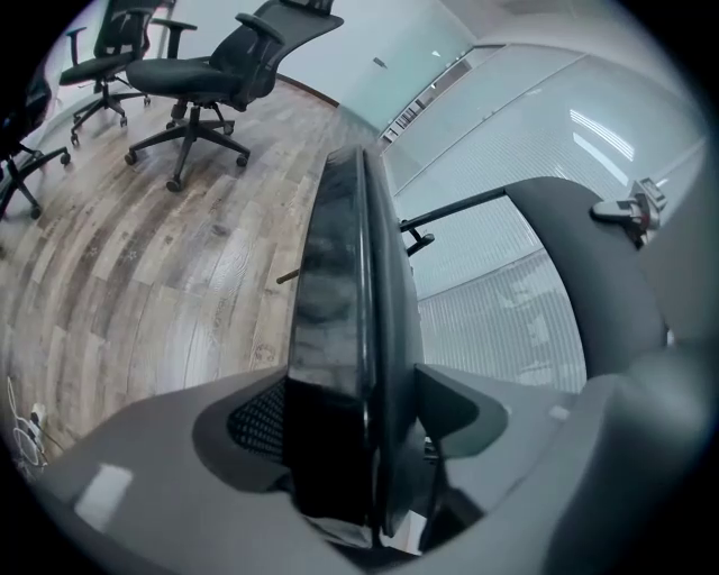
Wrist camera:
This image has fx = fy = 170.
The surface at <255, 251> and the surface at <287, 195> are 0.393 metres apart.
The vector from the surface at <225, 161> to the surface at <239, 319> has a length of 0.846 metres.
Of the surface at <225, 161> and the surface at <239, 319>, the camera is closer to the surface at <239, 319>.
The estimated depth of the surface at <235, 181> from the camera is 0.663 metres.
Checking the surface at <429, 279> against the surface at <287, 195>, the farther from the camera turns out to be the surface at <429, 279>.
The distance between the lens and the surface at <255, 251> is 0.625 metres.
